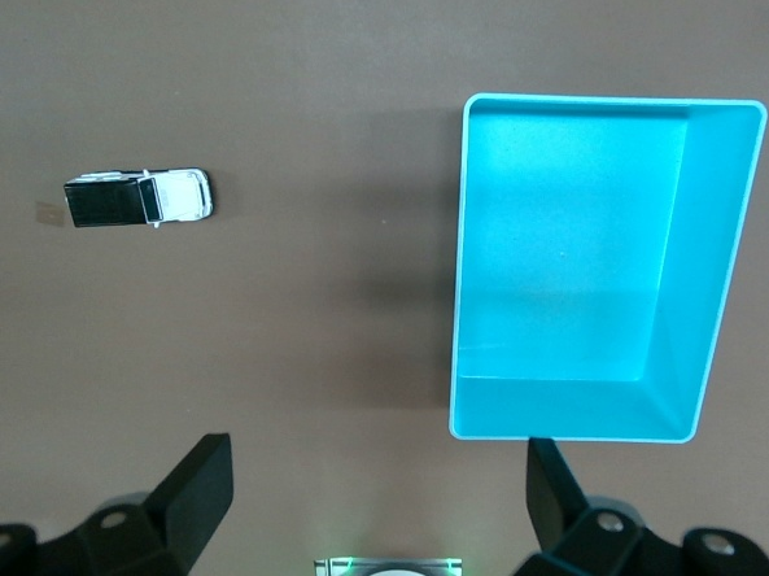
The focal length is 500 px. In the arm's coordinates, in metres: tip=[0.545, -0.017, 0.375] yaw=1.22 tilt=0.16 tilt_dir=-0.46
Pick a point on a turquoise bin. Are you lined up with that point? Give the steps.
Turquoise bin: pixel (603, 205)
Spot straight below the gripper: (409, 224)
Gap right in the picture ~ 0.201 m
Gap up in the picture ~ 0.017 m
Picture right, in the arm's axes = (cos(yaw), sin(yaw)) = (cos(1.22), sin(1.22)) = (0.344, 0.939)
Picture up, in the arm's axes = (-sin(yaw), cos(yaw)) = (-0.939, 0.344)
Move = gap right * picture right + gap up * picture up = 0.201 * (0.344, 0.939) + 0.017 * (-0.939, 0.344) = (0.053, 0.195) m
Target = tip + move = (0.545, -0.017) + (0.053, 0.195) = (0.598, 0.178) m
Length of the move = sqrt(0.053**2 + 0.195**2) = 0.202 m
Lined up (within 0.02 m)? 0.202 >= 0.02, so no
